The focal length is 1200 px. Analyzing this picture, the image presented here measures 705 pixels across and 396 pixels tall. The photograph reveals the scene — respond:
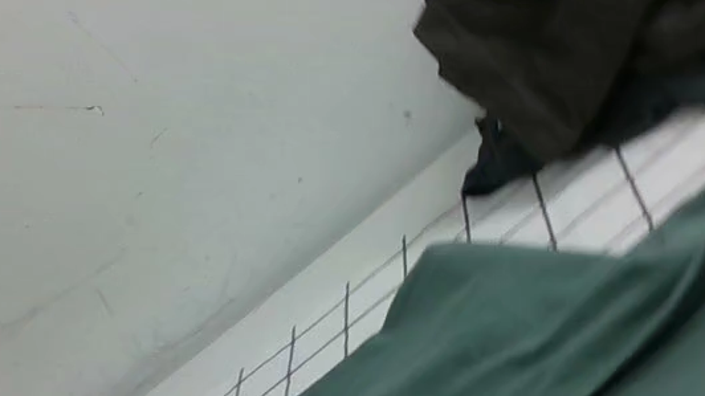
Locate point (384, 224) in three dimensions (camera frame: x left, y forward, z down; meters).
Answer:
(-0.022, 0.815, 0.018)

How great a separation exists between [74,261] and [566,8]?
16.75 inches

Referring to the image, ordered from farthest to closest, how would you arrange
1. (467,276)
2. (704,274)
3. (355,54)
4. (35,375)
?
(35,375), (355,54), (467,276), (704,274)

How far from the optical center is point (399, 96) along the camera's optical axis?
32.21 inches

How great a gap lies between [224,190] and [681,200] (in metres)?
0.39

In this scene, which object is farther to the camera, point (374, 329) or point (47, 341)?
point (47, 341)

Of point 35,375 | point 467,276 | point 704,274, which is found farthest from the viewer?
point 35,375

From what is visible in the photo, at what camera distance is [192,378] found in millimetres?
887

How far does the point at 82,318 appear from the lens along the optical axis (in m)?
0.89

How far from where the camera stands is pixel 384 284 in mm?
742

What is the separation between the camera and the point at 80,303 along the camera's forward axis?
88.6 centimetres

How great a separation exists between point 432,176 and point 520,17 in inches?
8.10

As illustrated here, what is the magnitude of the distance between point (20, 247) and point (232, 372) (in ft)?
0.58

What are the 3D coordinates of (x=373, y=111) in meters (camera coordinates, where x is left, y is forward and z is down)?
(-0.014, 0.823, -0.058)

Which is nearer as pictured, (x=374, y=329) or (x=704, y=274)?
(x=704, y=274)

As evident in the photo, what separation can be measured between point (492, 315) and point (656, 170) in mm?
105

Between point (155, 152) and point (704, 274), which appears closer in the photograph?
point (704, 274)

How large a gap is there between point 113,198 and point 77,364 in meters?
0.15

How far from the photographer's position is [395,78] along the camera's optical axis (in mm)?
812

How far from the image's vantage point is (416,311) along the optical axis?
0.66 metres

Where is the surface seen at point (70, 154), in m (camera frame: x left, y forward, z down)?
(0.192, 0.828, -0.029)

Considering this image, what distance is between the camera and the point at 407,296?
2.220 ft

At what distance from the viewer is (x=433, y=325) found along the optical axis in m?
0.64
